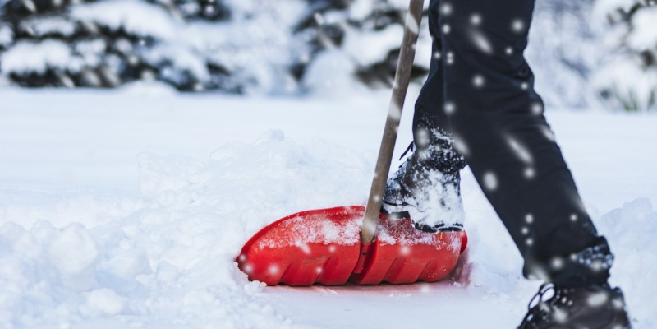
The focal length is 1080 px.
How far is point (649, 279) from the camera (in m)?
2.15
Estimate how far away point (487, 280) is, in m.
2.39
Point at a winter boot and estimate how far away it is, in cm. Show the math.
Location: (427, 189)
Edges: (421, 229), (434, 143)
Apparent size = sqrt((434 - 421)^2 + (229 - 143)^2) = 87 px
True size: about 18.0 cm
Distance from the camera = focal length * true size / apparent size = 1080 * 18.0 / 87 = 223.4 cm
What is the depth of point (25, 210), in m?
2.46
